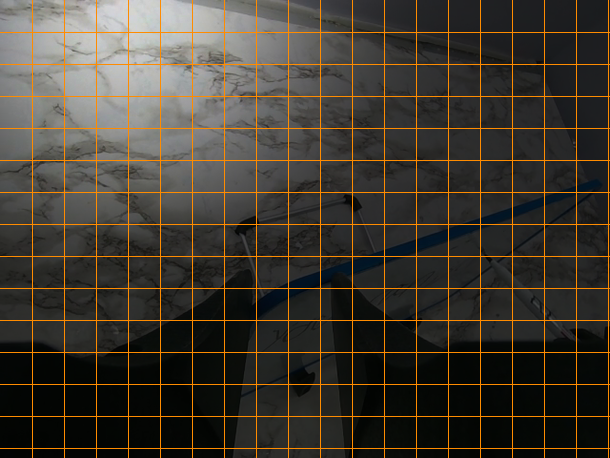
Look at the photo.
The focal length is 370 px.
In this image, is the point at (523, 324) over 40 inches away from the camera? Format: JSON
{"estimate": false}
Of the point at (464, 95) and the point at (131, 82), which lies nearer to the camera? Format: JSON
{"estimate": "point at (131, 82)"}
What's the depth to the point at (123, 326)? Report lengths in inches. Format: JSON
{"estimate_in": 12.0}
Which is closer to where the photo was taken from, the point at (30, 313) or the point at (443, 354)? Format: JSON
{"estimate": "point at (443, 354)"}
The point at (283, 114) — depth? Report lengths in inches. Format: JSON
{"estimate_in": 17.5}
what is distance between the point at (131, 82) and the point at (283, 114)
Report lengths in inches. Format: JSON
{"estimate_in": 6.5}
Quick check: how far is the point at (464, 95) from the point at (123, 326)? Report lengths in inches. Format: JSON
{"estimate_in": 23.8}
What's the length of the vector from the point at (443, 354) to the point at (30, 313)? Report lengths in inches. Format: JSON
{"estimate_in": 13.2}
